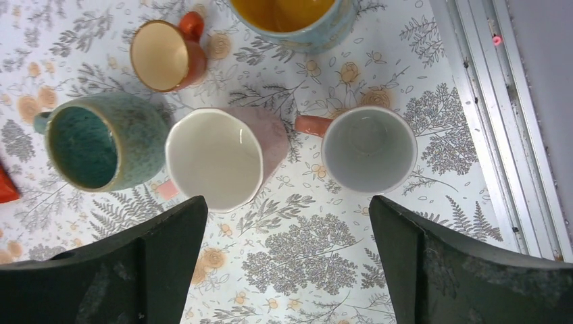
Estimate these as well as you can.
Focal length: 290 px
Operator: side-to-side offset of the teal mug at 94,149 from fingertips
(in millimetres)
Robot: 227 mm left
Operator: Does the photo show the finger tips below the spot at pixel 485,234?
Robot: no
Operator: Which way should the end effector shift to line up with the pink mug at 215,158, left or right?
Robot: left
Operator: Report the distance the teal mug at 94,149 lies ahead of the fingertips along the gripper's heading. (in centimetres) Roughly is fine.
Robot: 15 cm
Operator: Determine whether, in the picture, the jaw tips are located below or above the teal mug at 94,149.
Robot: below
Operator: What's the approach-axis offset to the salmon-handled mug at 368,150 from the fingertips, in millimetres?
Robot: 118 mm
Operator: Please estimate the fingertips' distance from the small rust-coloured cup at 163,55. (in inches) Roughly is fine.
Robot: 9 in
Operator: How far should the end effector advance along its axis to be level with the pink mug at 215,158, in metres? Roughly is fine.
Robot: 0.09 m
